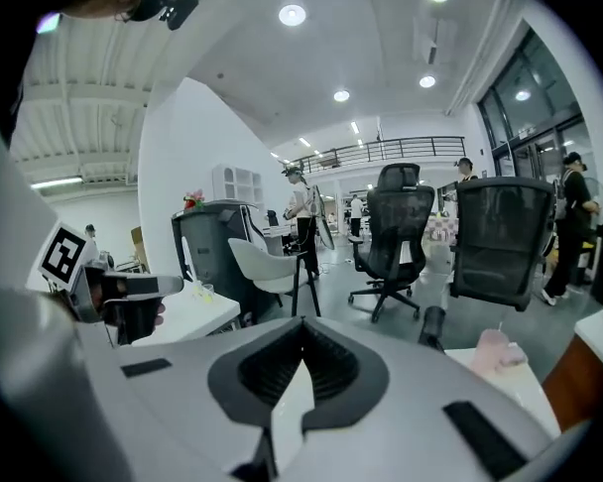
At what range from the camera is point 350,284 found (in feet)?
5.823

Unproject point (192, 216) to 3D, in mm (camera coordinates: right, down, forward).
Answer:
(-818, -186, 982)

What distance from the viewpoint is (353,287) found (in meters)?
1.675

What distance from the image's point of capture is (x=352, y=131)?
511.5 cm

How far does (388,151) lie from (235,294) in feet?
20.511

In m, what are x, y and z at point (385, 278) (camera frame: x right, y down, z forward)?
(0.590, 0.261, 0.953)

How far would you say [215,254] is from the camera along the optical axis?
3.242 feet

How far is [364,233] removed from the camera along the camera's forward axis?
4.908m

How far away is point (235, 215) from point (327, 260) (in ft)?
7.021

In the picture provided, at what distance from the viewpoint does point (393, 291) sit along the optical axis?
3.852 feet

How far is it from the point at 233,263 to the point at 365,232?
470.8 cm

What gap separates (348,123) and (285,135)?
8.853 feet

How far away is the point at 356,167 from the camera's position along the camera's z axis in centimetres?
499.2

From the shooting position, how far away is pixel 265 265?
818mm

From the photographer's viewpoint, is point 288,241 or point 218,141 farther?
point 288,241

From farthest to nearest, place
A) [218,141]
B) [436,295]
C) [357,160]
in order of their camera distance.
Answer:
[357,160]
[218,141]
[436,295]

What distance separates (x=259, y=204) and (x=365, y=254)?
93.60 inches

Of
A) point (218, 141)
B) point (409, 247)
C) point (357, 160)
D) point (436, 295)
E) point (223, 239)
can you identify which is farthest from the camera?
point (357, 160)

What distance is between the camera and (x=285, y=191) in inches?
157.37

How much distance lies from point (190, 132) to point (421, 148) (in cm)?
644.3

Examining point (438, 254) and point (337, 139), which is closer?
point (438, 254)

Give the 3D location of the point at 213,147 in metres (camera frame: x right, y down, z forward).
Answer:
(-1.516, -1.622, 2.137)

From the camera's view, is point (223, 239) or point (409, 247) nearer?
point (409, 247)
